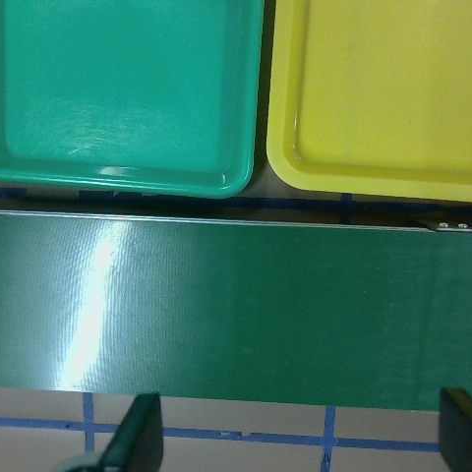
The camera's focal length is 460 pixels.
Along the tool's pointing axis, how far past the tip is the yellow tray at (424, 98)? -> It's 10.1 in.
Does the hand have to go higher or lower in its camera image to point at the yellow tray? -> The answer is up.
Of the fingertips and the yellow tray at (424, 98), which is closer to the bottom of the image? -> The fingertips are closer to the bottom edge than the yellow tray at (424, 98).
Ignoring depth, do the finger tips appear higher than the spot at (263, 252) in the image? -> No.
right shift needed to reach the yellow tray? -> Yes
